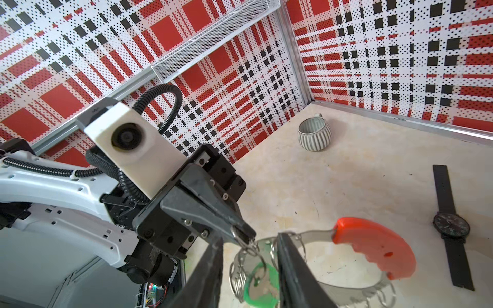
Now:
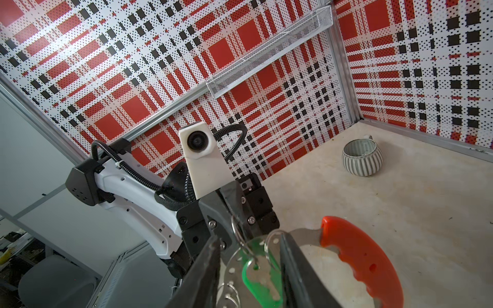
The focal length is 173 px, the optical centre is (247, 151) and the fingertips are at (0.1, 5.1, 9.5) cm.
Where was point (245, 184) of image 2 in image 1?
[202, 160]
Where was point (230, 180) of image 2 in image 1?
[183, 162]
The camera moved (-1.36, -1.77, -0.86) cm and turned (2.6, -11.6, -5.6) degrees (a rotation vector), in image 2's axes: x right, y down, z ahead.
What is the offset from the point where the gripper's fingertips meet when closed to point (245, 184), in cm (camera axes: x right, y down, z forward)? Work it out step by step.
Match in image 1: (202, 160)
Lens distortion: small, but non-square pixels can throw off triangulation
Depth by eye ≈ 21.2 cm
Right of the camera ≈ -0.3 cm
Down from the camera ≈ 3.8 cm
From the fingertips = (right, down, depth) - fingertips = (-0.3, 3.8, 21.2) - (0.1, 5.1, 9.5) = (-0.4, -1.3, 11.7) cm
Between the fingers? no
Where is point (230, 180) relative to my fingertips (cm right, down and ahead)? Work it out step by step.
Match in image 1: (183, 162)
Lens distortion: small
Corrected for the turn = (183, 162) rotated by (-2.6, 11.6, 5.6) degrees = (219, 165)
Parallax in y = 165 - 180 = -15 px
Pixels from centre = 165 - 151 = 14 px
Depth = (focal length * move down - pixels from centre * move ahead) / parallax = (173 * (-1.77) - 14 * (-0.86)) / (-15) = (-306.21 - (-12.04)) / (-15) = -294.17 / (-15) = 19.6 cm
Right of the camera ≈ -1.9 cm
Down from the camera ≈ 3.1 cm
From the fingertips = (right, down, depth) - fingertips = (-1.9, 3.1, 19.6) - (0.1, 5.1, 9.5) = (-2.0, -2.0, 10.1) cm
Between the fingers? no
